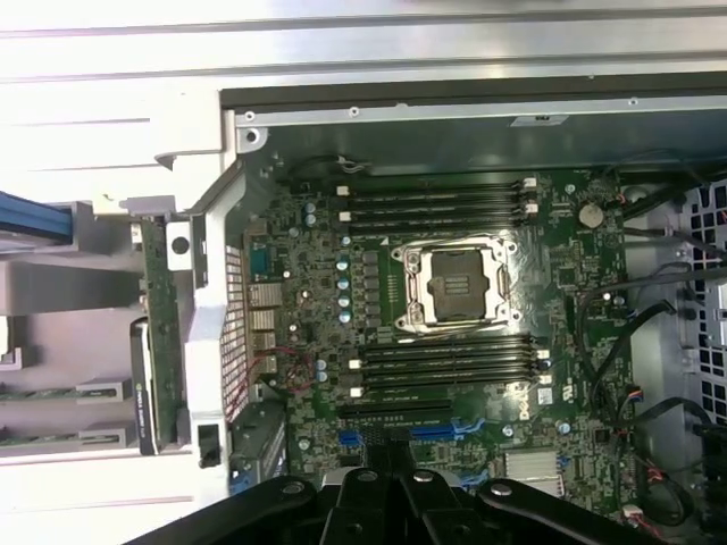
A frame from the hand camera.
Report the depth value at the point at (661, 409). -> roughly 352 millimetres
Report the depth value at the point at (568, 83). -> roughly 216 millimetres
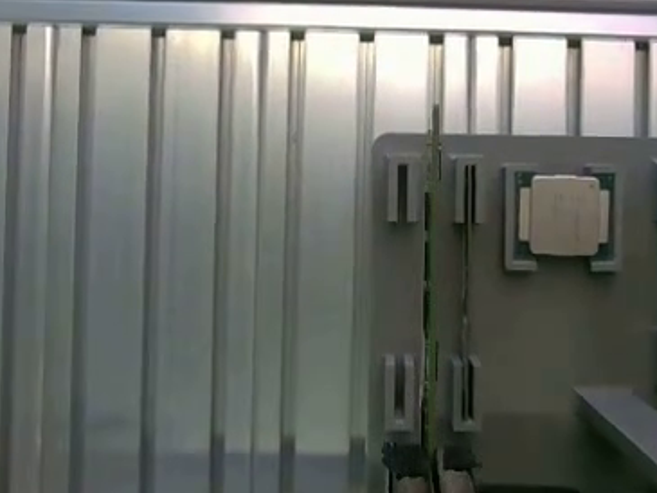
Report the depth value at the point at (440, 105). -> roughly 400 millimetres
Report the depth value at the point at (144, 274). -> roughly 414 millimetres
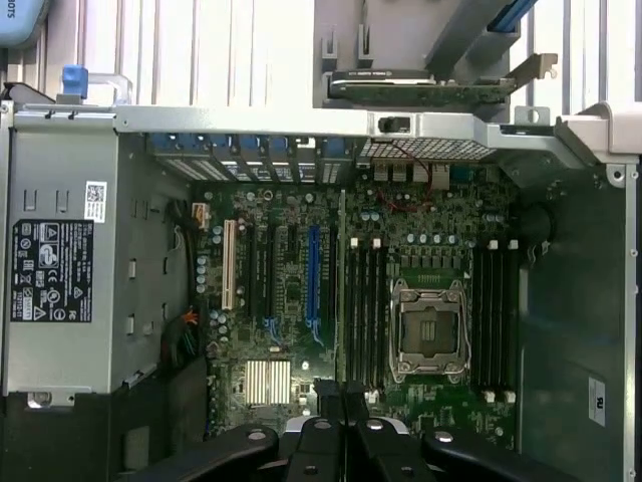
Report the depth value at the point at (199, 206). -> roughly 369 millimetres
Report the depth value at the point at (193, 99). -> roughly 412 millimetres
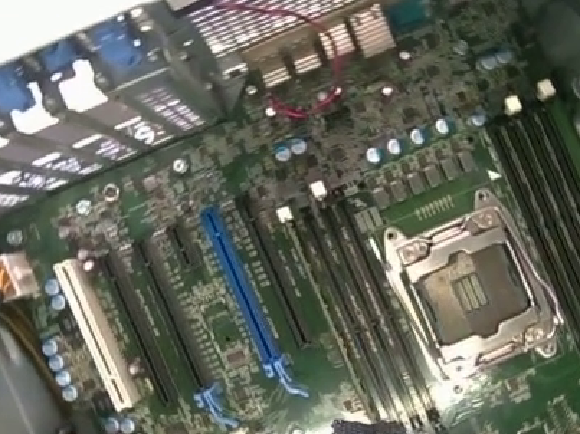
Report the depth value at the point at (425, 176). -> roughly 313 millimetres
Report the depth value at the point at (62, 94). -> roughly 219 millimetres
